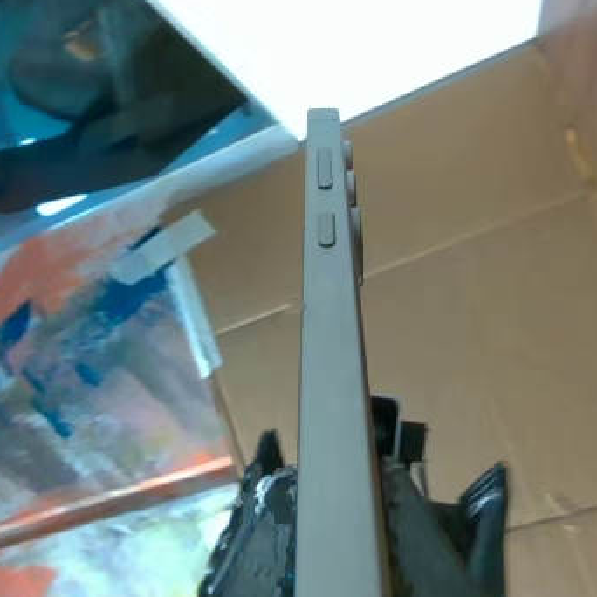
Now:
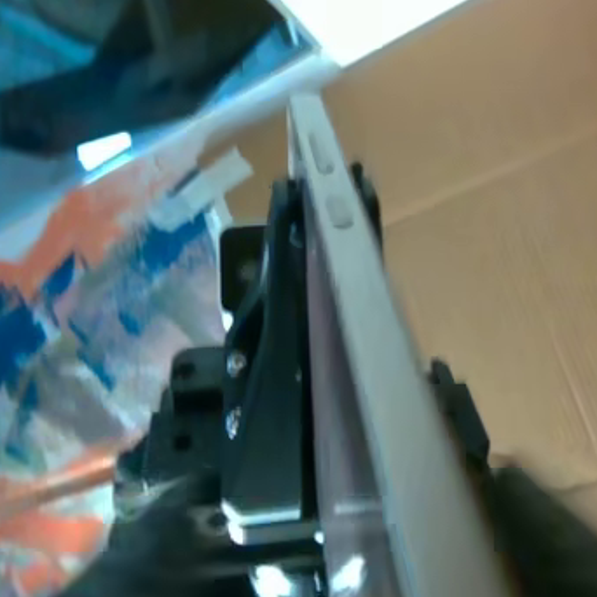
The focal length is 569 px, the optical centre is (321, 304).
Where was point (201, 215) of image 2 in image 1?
[162, 270]
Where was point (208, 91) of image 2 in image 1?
[172, 154]
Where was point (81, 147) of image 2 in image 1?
[41, 201]
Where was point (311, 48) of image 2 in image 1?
[271, 122]
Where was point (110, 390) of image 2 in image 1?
[65, 438]
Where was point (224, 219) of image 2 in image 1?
[185, 275]
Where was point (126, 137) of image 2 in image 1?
[86, 194]
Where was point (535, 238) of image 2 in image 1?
[471, 307]
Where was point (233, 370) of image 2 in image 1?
moved
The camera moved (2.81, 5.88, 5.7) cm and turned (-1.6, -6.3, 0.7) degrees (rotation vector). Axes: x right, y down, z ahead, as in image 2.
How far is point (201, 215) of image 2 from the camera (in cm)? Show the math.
Same point in image 1: (162, 270)
Lens distortion: small
Without the rotation = (162, 270) rotated by (1.6, 6.3, -0.7) degrees = (227, 257)
Disparity in y = 257 − 215 = 42 px
Pixels from centre = 257 − 304 = -47 px
Depth = (focal length × move down − pixels from centre × move ahead) / disparity = (569 × 5.88 − (-47) × 5.7) / 42 = (3345.72 − (-267.9)) / 42 = 3613.62 / 42 = 86.0 cm
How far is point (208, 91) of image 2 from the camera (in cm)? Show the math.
Same point in image 1: (172, 154)
Lens distortion: small
Without the rotation = (172, 154) rotated by (1.6, 6.3, -0.7) degrees = (234, 142)
Disparity in y = 142 − 91 = 51 px
Pixels from centre = 142 − 304 = -162 px
Depth = (focal length × move down − pixels from centre × move ahead) / disparity = (569 × 5.88 − (-162) × 5.7) / 51 = (3345.72 − (-923.4)) / 51 = 4269.12 / 51 = 83.7 cm
